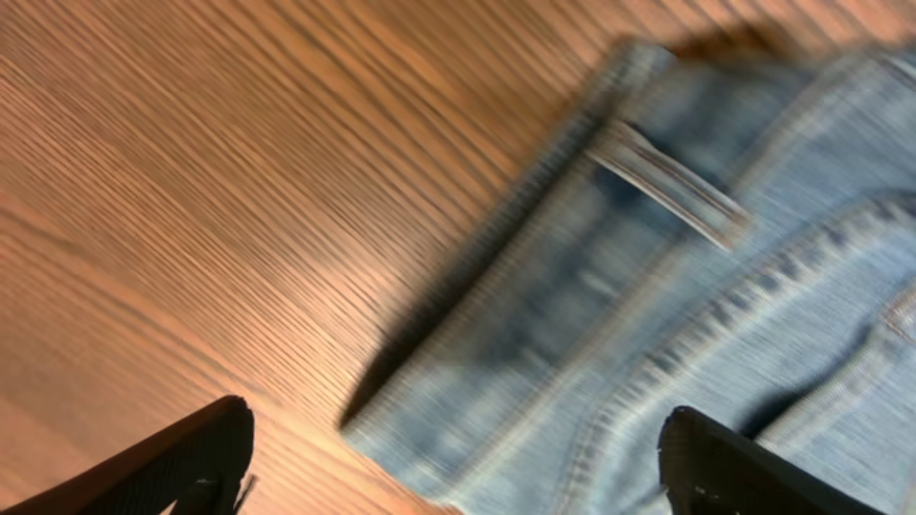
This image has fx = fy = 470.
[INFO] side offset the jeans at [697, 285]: Right: 70 millimetres.
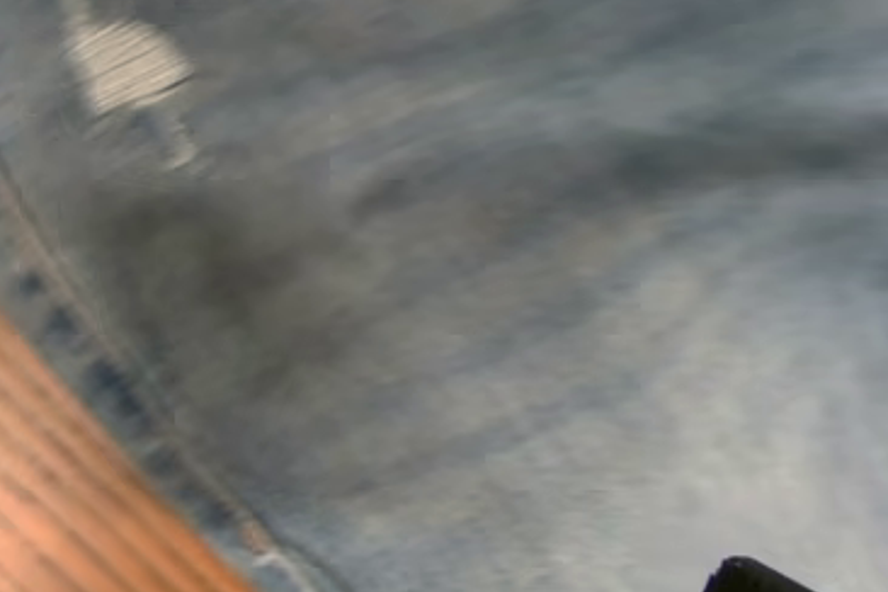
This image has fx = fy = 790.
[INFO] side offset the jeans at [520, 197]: Right: 41 millimetres.
